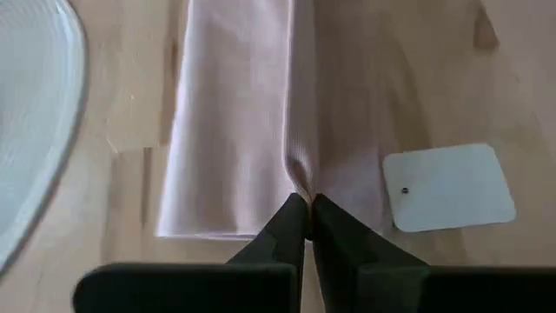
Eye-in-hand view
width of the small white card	2.1 in
